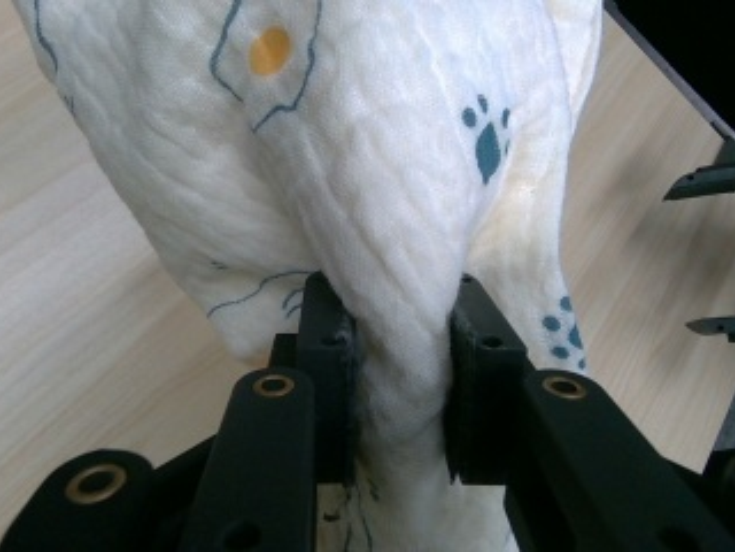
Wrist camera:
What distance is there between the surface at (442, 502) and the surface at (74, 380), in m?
0.171 metres.

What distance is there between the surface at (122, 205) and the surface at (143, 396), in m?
0.086 metres.

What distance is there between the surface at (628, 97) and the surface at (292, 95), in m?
0.369 metres.

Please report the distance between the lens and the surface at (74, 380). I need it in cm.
19.8 centimetres.

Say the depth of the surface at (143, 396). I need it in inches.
8.1 inches.

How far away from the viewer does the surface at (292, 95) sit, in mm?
79 millimetres.

